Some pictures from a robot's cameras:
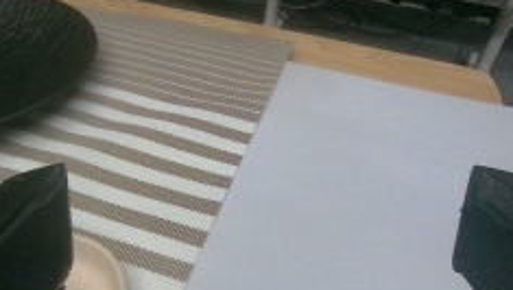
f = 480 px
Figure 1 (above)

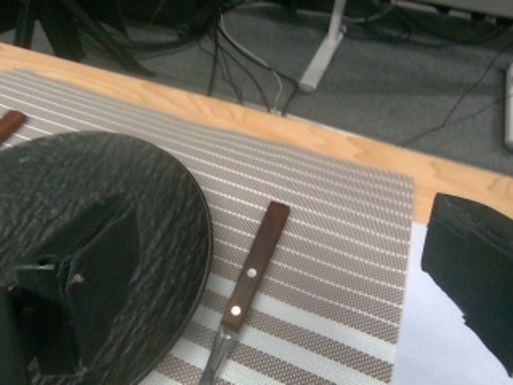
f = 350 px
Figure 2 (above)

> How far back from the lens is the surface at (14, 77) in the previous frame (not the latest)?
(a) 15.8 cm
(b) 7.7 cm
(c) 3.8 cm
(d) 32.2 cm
(d) 32.2 cm
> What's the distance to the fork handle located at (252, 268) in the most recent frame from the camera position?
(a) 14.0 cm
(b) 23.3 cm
(b) 23.3 cm
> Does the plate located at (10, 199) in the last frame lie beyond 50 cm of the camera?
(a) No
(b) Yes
(a) No
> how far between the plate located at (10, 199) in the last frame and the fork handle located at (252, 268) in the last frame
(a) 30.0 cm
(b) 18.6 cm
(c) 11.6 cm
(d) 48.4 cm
(b) 18.6 cm
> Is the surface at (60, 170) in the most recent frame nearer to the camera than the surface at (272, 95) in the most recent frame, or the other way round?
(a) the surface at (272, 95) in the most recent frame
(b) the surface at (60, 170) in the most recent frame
(b) the surface at (60, 170) in the most recent frame
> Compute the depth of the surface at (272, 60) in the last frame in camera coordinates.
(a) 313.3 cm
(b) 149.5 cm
(b) 149.5 cm
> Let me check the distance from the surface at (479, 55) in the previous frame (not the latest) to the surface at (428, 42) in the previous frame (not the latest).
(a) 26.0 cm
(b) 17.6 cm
(a) 26.0 cm
